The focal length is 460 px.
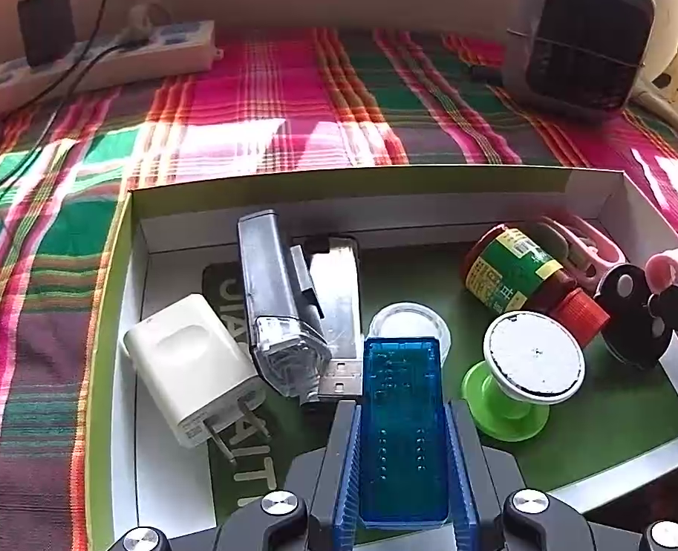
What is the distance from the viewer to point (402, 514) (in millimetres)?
104

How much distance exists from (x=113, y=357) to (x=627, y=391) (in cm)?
19.3

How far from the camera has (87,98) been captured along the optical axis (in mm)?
308

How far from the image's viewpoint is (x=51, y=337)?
161 mm

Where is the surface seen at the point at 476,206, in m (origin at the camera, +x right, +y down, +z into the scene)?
(0.063, -0.033, 0.205)

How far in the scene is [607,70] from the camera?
294mm

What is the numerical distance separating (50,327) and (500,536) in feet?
0.589

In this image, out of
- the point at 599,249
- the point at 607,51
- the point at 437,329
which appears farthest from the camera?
the point at 607,51

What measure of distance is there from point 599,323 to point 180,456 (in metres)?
0.150

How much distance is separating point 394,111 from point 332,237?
155mm

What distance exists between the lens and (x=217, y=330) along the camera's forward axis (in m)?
0.143

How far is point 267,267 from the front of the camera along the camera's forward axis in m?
0.149

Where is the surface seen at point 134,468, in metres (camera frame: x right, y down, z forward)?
(-0.067, 0.060, 0.127)

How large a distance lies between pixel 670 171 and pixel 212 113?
1.184ft

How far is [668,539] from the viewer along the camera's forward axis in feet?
0.177

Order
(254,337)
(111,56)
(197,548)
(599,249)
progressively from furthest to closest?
1. (111,56)
2. (599,249)
3. (254,337)
4. (197,548)

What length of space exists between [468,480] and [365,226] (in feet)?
0.443

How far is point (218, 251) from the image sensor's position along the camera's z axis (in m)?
0.193

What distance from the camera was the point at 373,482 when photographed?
10.9 centimetres

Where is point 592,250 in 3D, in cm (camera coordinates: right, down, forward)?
(11.5, -1.2, 18.6)

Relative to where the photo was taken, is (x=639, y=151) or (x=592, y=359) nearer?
(x=592, y=359)

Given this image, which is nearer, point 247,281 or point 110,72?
point 247,281

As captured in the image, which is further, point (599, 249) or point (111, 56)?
point (111, 56)
